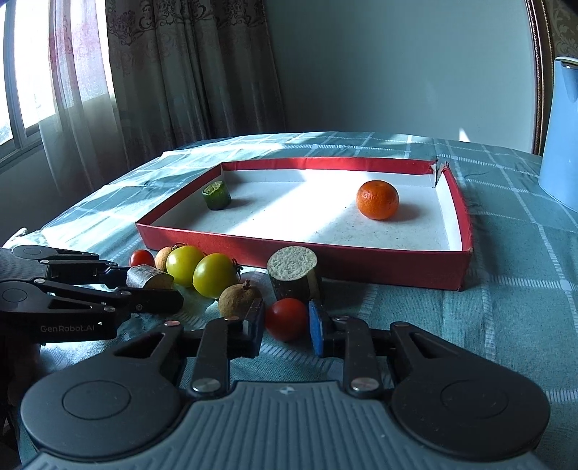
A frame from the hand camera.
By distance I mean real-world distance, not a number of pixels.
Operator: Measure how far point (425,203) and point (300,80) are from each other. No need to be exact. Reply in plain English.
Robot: In the real scene, point (425,203) and point (300,80) are separated by 46 in, point to point.
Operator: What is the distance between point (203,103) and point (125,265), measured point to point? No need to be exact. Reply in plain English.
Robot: The real-world distance between point (203,103) and point (125,265) is approximately 40 in.
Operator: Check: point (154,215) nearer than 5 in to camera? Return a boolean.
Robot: False
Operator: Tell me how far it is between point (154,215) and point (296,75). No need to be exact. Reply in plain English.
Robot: The Euclidean distance from point (154,215) to point (296,75) measures 47 in.
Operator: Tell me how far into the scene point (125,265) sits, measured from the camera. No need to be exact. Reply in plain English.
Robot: Along the camera's viewing axis, point (125,265) is 10 in out.
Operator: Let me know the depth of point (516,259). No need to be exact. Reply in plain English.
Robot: The distance between the lens and point (516,259) is 7 in.
